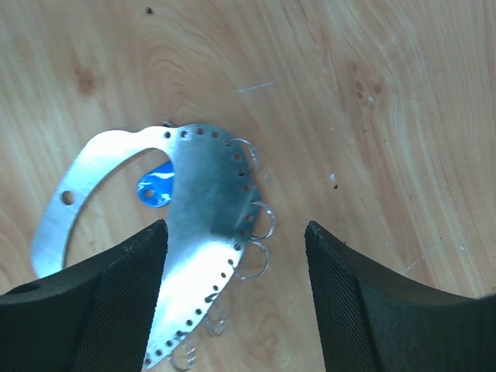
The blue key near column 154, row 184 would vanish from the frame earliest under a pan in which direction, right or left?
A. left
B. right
B.

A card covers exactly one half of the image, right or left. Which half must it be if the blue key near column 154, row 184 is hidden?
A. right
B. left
B.

